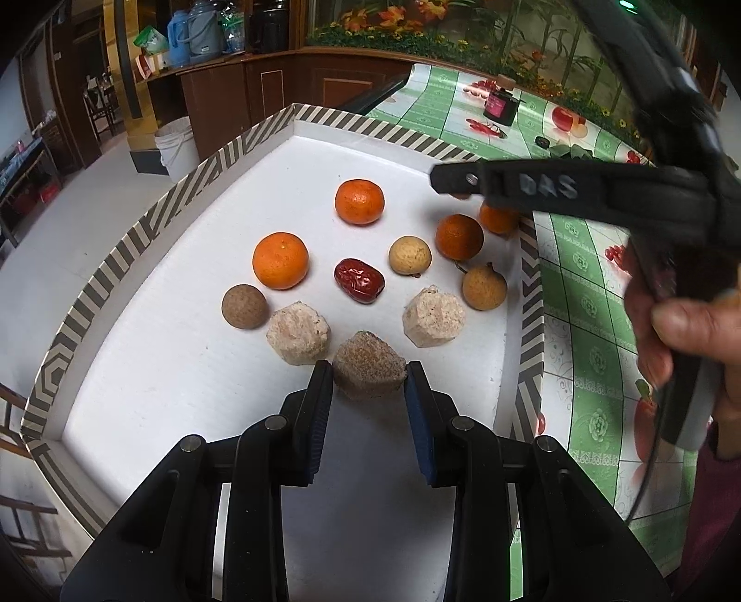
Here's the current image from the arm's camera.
If a flashlight at the red date were aimed straight at the brown round fruit at (243,304), which way across the photo would its beam point, left or right?
left
After a pan to centre the brown round fruit at (243,304) that goes twice as far as needed, on which side of centre does the brown round fruit at (243,304) end up, left or right?
right
To set a sponge in the opposite half of the image from the white bucket at (173,139), should the robot put it in the left or right half?
right
